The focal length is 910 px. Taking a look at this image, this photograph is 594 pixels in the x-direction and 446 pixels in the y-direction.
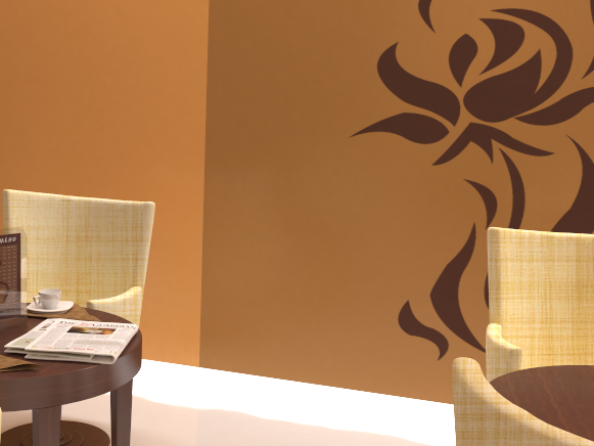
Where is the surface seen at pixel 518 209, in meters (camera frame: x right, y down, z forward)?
(0.94, -0.06, 3.94)

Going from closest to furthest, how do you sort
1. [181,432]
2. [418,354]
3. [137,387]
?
[181,432] → [418,354] → [137,387]

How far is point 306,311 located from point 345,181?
2.11 feet

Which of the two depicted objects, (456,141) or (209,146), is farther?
(209,146)

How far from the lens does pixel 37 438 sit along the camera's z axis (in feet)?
8.24

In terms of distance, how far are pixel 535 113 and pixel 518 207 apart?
0.40 m

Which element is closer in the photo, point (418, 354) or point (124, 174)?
point (418, 354)

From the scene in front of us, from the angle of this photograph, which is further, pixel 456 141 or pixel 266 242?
pixel 266 242

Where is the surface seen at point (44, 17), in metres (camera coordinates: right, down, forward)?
(-1.26, -1.02, 4.46)

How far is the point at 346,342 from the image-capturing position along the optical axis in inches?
167

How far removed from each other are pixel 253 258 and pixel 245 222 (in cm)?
17

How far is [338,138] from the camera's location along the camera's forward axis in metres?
4.12

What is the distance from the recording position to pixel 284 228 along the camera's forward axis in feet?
14.0

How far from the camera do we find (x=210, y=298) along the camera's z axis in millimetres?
4405

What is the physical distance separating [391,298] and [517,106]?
1006mm

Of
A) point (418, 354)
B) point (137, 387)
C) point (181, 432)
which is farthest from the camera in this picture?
point (137, 387)

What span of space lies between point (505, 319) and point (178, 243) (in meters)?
1.74

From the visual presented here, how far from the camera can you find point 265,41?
13.6 feet

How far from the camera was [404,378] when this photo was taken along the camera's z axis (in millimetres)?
4185

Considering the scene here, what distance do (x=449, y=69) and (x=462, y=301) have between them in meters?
1.02

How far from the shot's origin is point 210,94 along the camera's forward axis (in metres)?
4.27

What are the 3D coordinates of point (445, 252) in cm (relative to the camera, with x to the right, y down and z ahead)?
(65, 13, 405)

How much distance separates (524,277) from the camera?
3.41 m
